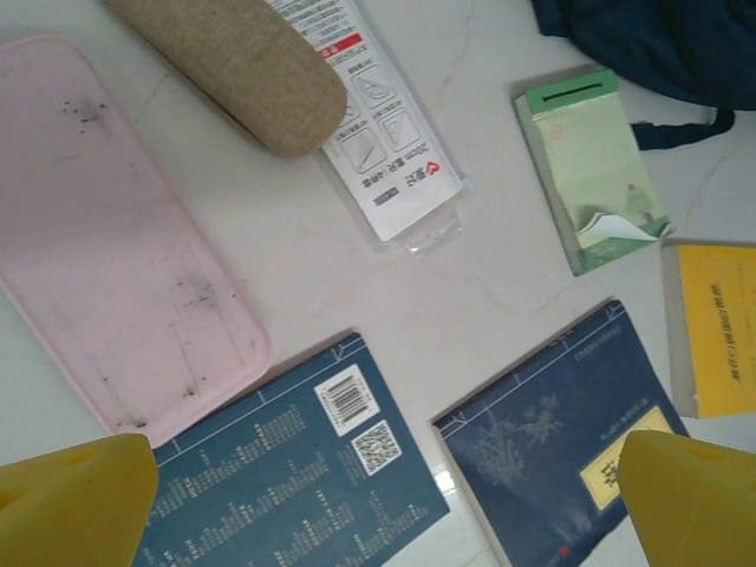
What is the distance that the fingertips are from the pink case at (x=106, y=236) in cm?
19.8 cm
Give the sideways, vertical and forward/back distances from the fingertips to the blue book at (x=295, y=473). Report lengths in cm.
left: 4.9 cm, down: 13.8 cm, forward: 12.0 cm
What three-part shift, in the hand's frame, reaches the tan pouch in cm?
left: 8.0 cm, up: 7.0 cm, forward: 20.8 cm
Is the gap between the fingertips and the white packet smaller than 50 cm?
yes
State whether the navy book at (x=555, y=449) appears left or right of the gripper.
right
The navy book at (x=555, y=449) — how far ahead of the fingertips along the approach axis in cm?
17.3 cm
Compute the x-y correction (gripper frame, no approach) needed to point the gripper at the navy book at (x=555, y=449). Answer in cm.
right: 12.1 cm, down: 17.4 cm
